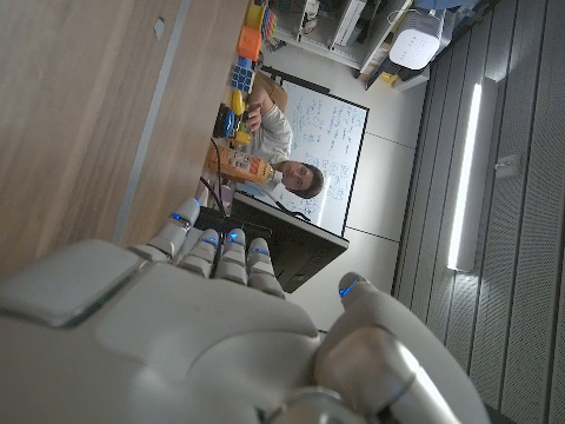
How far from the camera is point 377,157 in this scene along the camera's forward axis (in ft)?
8.019

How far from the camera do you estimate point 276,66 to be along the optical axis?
7.818 ft

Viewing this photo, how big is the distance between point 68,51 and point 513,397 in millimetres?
1887

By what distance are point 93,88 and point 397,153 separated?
2638 mm

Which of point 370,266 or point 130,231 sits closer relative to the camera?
point 130,231

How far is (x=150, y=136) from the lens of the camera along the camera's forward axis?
9.97 inches

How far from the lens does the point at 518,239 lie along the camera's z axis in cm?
140.6

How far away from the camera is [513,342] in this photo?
51.19 inches

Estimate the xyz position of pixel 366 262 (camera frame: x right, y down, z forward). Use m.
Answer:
(0.768, 0.424, 2.361)

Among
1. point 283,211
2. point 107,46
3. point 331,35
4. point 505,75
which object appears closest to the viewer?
point 107,46

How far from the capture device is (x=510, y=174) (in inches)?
60.19

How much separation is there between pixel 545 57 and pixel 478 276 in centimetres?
123.2

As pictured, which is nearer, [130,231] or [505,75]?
[130,231]

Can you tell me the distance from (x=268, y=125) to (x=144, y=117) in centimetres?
124.9

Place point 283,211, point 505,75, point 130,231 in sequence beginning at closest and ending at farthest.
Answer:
1. point 130,231
2. point 283,211
3. point 505,75

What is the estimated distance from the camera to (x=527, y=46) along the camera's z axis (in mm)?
1642

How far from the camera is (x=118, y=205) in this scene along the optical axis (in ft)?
0.743

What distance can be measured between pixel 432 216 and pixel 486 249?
0.551 m

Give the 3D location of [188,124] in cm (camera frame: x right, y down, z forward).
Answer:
(-12.8, -11.1, 36.1)

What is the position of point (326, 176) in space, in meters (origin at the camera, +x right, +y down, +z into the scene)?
(0.357, -0.266, 2.108)

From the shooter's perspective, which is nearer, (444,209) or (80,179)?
(80,179)

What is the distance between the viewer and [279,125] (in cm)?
142.9

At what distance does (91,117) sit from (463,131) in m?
2.424
